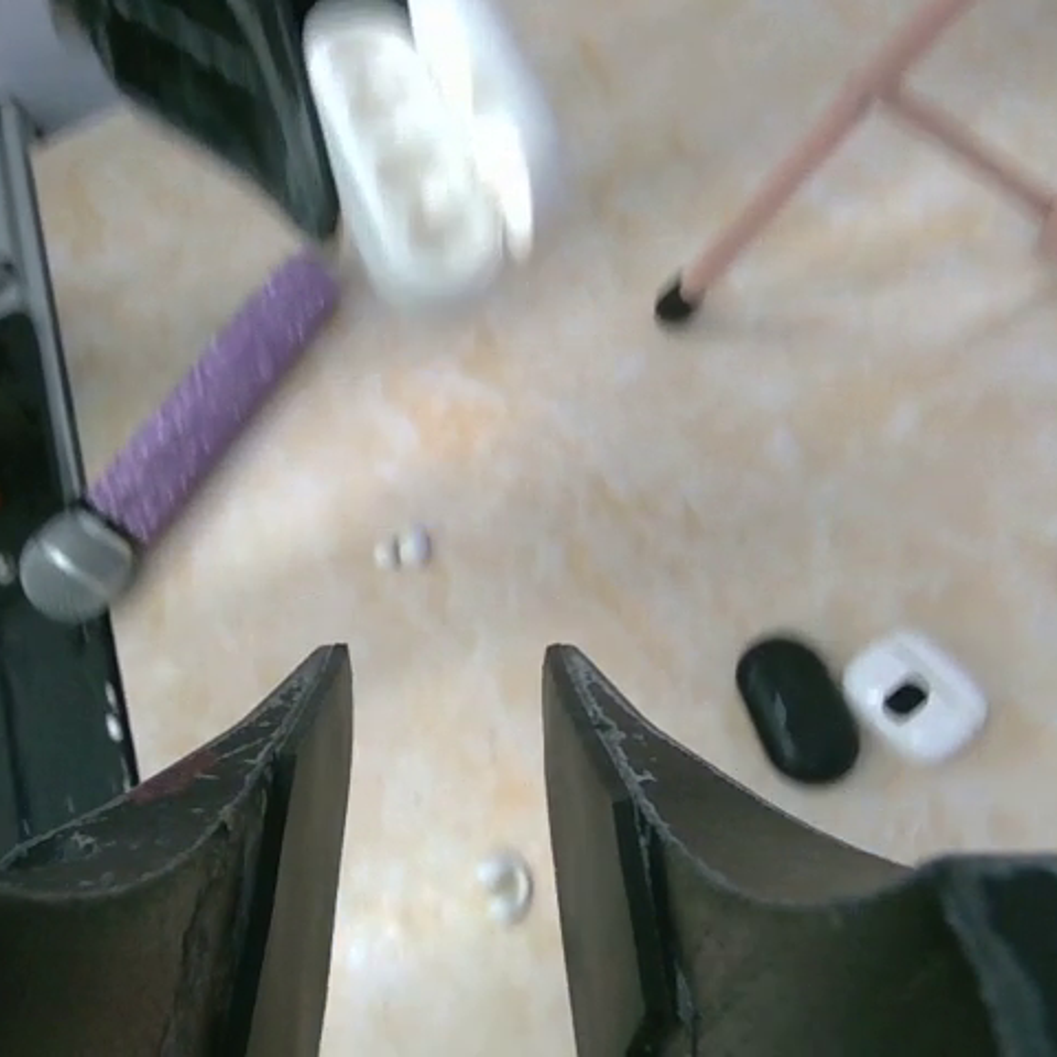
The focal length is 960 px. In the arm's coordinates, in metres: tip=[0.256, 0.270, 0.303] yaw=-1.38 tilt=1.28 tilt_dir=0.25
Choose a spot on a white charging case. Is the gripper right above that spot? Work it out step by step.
White charging case: pixel (437, 126)
Going straight down, the gripper lands at: (596, 846)
Error right in the picture: about -0.001 m
Error up in the picture: about 0.100 m
Picture right, in the arm's axes = (cos(yaw), sin(yaw)) = (cos(-1.38), sin(-1.38)) = (0.190, -0.982)
Picture up, in the arm's axes = (-sin(yaw), cos(yaw)) = (0.982, 0.190)
Move = error right * picture right + error up * picture up = -0.001 * (0.190, -0.982) + 0.100 * (0.982, 0.190) = (0.098, 0.020) m
New position = tip + move = (0.256, 0.270) + (0.098, 0.020) = (0.354, 0.290) m
Length of the move = sqrt(0.098^2 + 0.020^2) = 0.100 m
Lined up (within 0.02 m)? 0.100 >= 0.02, so no
